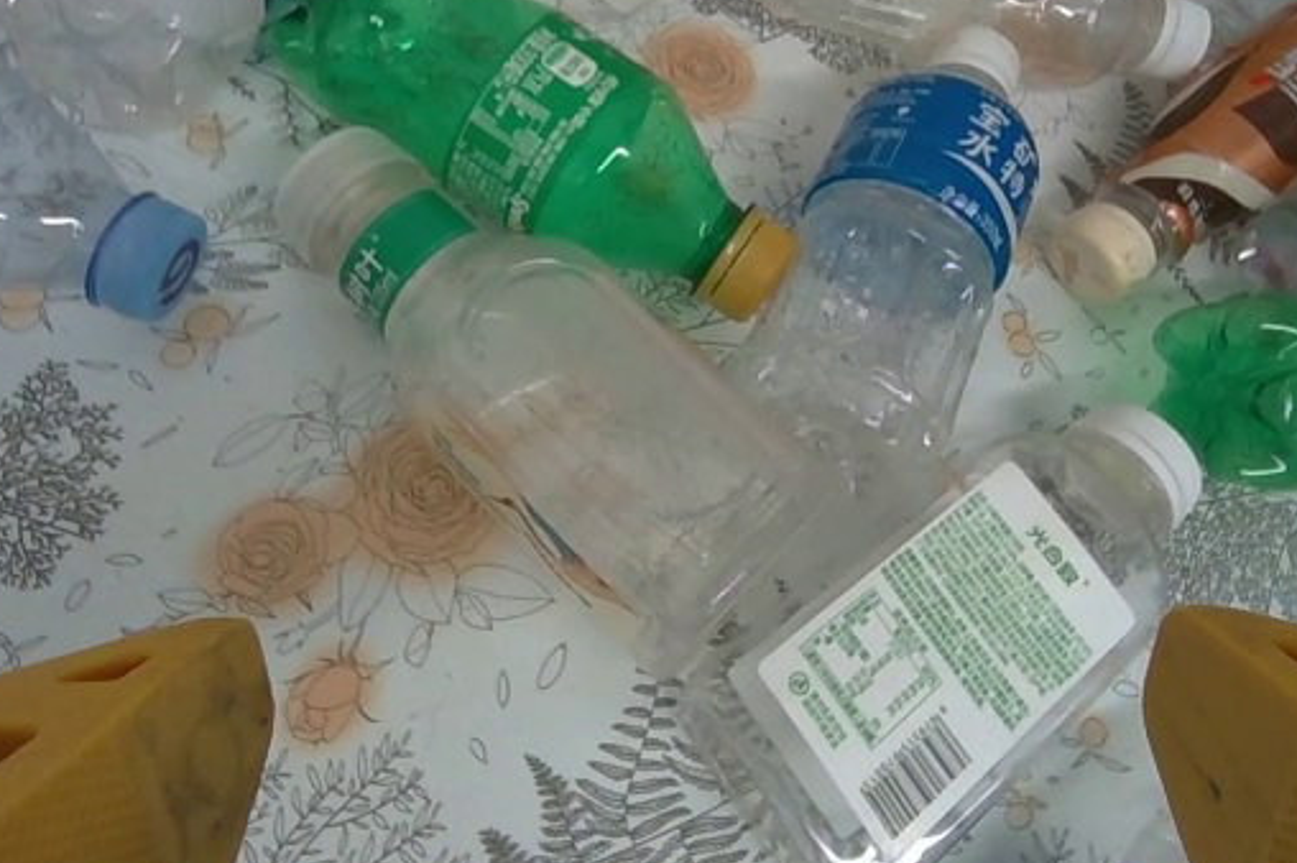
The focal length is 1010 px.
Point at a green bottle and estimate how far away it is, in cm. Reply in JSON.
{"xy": [522, 98], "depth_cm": 26.5}
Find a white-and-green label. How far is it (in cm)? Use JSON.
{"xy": [953, 657], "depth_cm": 24.6}
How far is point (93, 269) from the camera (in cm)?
24.8
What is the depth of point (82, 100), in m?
0.269
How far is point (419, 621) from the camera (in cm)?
25.9
